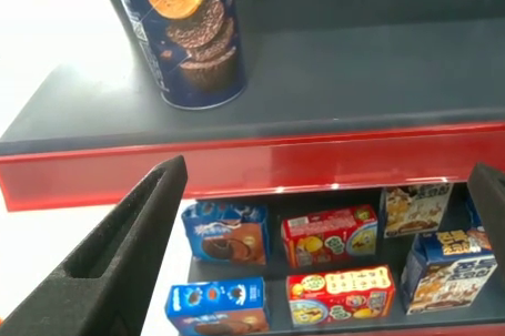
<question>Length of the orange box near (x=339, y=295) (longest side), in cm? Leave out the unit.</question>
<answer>14.6</answer>
